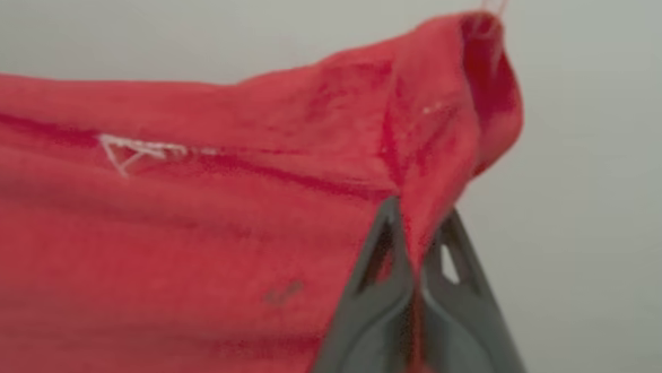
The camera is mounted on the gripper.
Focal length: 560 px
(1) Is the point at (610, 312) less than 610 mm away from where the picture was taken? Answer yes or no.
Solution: yes
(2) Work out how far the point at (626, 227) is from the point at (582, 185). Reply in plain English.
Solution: approx 42 mm
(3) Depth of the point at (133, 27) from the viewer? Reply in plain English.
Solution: Roughly 356 mm.
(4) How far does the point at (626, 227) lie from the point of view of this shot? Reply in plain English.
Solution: Estimated at 328 mm.
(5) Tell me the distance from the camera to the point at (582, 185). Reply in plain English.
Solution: The camera is 323 mm from the point at (582, 185).
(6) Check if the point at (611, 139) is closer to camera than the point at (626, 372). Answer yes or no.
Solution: yes
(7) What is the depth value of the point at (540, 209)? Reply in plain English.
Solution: About 339 mm from the camera.
